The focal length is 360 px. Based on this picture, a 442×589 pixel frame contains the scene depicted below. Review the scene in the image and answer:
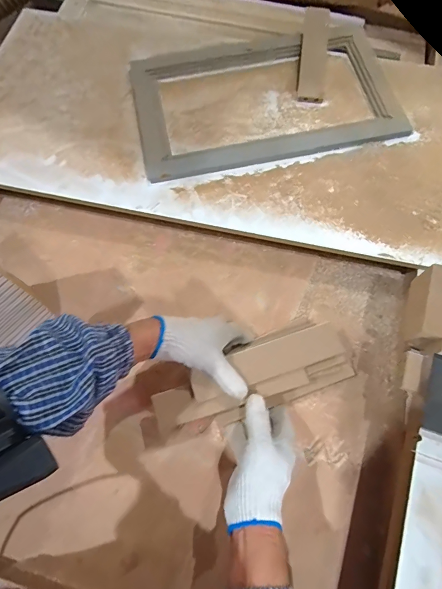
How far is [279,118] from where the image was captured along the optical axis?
2.029ft

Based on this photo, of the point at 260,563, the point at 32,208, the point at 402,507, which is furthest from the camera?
the point at 32,208

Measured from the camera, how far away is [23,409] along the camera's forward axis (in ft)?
0.926

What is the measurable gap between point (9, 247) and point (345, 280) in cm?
54.8

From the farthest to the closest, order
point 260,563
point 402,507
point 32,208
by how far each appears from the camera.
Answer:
point 32,208
point 402,507
point 260,563

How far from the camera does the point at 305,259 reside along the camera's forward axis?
58.5 centimetres

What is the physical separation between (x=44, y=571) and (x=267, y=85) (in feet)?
2.624

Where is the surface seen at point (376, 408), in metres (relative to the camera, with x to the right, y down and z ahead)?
(0.216, 0.158, 0.506)

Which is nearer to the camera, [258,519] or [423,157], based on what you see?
[258,519]

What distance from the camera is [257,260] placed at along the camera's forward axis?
587mm

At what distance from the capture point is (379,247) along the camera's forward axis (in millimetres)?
529

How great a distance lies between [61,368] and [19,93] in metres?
0.585

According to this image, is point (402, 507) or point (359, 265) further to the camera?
point (359, 265)

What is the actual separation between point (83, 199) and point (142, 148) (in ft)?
0.418

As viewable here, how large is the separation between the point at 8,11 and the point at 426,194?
1035mm

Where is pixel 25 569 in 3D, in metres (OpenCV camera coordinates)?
(-0.241, 0.340, 0.449)

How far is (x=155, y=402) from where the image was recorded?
451mm

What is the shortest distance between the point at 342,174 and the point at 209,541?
55.0cm

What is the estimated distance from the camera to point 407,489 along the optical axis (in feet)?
1.249

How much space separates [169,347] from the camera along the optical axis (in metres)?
0.408

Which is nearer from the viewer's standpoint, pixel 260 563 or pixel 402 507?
pixel 260 563

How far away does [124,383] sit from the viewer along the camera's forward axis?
52.9 cm

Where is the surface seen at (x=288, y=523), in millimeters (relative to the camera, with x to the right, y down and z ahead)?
(87, 293, 465)
